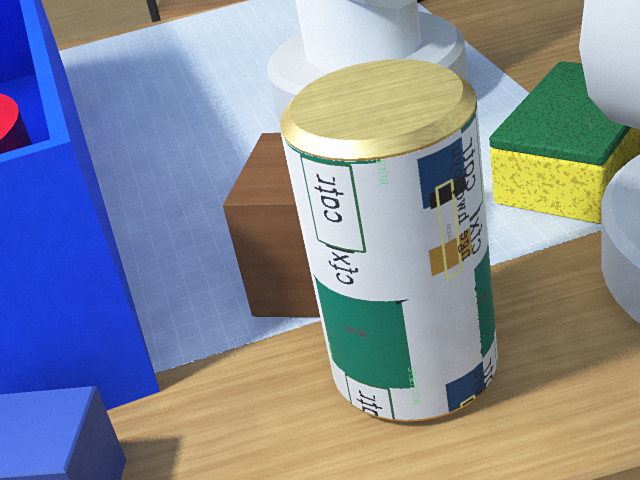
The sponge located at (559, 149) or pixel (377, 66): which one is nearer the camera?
pixel (377, 66)
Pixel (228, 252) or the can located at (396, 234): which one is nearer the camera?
the can located at (396, 234)
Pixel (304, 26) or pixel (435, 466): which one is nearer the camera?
pixel (435, 466)
